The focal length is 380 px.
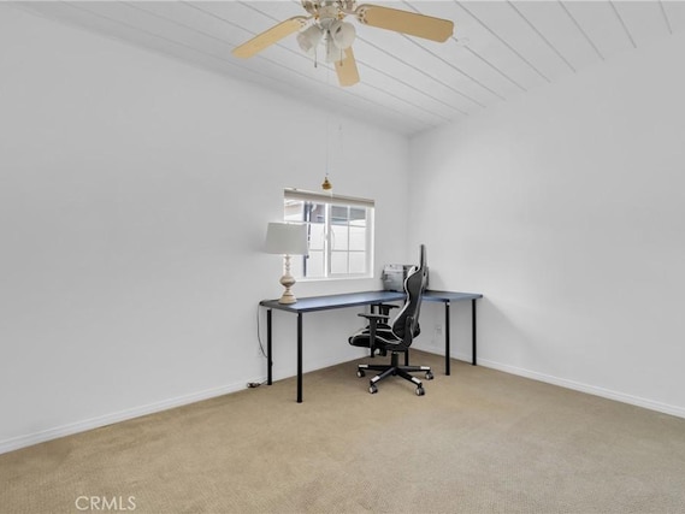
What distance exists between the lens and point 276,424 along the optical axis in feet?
8.18

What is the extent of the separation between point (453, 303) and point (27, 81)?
393 cm

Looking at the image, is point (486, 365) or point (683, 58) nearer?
point (683, 58)

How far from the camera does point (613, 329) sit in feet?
9.59

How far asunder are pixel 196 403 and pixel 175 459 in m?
0.79

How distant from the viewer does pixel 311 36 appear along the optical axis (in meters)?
1.75

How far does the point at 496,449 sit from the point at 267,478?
129cm

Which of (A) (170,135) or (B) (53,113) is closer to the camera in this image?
(B) (53,113)

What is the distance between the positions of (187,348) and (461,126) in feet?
11.1

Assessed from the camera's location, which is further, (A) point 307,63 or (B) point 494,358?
(B) point 494,358

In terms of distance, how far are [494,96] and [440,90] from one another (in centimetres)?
57

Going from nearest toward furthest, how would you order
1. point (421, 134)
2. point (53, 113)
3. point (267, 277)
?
point (53, 113), point (267, 277), point (421, 134)

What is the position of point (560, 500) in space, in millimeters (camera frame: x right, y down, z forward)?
(994, 1109, 1716)

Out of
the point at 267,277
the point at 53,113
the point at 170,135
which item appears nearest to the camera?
the point at 53,113

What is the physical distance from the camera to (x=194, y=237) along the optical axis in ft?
9.41

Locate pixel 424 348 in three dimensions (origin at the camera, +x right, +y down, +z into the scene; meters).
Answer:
(0.96, 1.07, 4.40)

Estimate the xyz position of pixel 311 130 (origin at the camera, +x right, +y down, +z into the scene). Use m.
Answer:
(-0.30, -1.21, 3.60)

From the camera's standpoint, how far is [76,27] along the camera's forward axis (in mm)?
2393

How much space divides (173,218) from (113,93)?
897mm

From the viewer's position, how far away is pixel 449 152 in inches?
162

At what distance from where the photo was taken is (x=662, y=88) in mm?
2667

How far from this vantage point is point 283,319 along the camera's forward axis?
3.39m

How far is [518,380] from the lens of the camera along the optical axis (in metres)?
3.36
